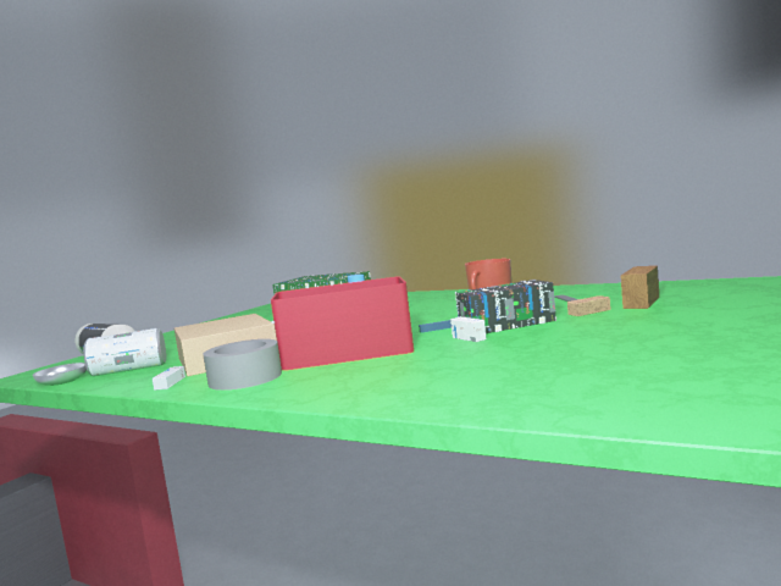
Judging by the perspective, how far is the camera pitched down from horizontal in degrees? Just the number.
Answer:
7
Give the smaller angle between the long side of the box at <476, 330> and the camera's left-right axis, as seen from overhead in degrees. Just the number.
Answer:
59
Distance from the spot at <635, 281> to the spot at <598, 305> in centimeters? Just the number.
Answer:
7.4
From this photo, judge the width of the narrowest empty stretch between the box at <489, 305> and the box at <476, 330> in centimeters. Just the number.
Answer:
0.7
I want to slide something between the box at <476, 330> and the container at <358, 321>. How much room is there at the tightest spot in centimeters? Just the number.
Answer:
7.2
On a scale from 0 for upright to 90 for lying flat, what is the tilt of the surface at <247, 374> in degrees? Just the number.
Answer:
0
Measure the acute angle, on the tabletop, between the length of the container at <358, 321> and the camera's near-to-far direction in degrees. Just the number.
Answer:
86
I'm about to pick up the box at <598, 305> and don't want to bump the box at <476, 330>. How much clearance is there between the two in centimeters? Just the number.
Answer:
19.9
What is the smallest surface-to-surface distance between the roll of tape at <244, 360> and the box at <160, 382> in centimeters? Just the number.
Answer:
5.9
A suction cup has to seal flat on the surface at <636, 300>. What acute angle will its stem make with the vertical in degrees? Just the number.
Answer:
90
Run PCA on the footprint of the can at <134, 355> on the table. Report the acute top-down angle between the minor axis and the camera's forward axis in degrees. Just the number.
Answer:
13
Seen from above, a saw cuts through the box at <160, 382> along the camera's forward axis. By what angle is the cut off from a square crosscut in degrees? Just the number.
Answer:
85
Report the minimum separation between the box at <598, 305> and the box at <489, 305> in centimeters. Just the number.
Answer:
4.2
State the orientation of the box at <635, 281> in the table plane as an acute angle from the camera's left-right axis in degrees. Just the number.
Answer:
57
